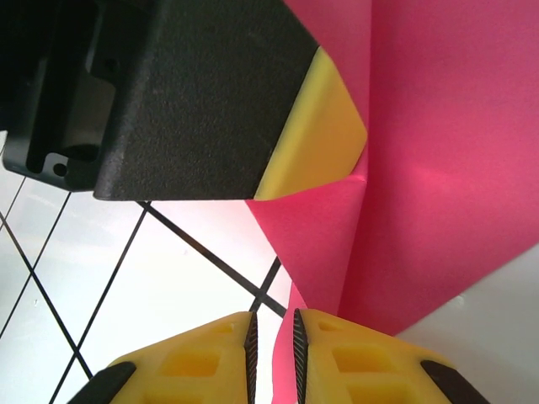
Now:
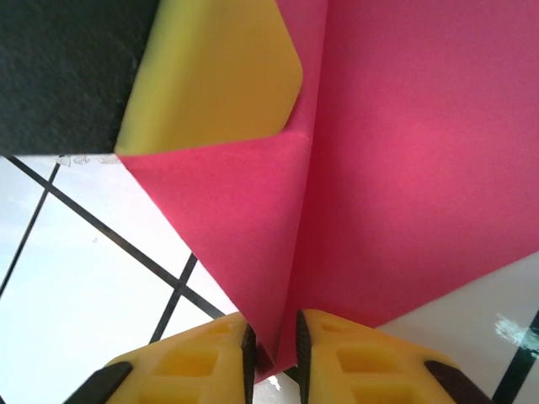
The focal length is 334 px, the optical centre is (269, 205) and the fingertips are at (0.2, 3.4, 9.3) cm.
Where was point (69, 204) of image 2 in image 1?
[164, 221]
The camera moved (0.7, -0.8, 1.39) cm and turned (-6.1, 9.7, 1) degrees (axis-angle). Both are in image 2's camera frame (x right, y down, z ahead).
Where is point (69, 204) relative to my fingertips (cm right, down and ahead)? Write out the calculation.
In image 1: (164, 221)
Lens distortion: small
Corrected for the turn = (164, 221) rotated by (6.1, -9.7, -1) degrees = (98, 188)
Shift in x = 98 − 69 = 29 px
Pixels from centre = 98 − 269 = -171 px
Depth = (focal length × move right − pixels from centre × move ahead) / shift = (334 × 0.7 − (-171) × 1.39) / 29 = (233.8 − (-237.69)) / 29 = 471.49 / 29 = 16.3 cm
Right of the camera = (x − centre x) × depth / focal length = (69 − 269) × 16.3 / 334 = -9.8 cm
Down from the camera = (y − centre y) × depth / focal length = (204 − 205) × 16.3 / 334 = 0.0 cm
Offset = (right, down, depth) − fingertips = (-9.8, 0.0, 16.3) − (0.2, 3.4, 9.3) = (-10.0, -3.4, 7.0) cm
Between the fingers? no
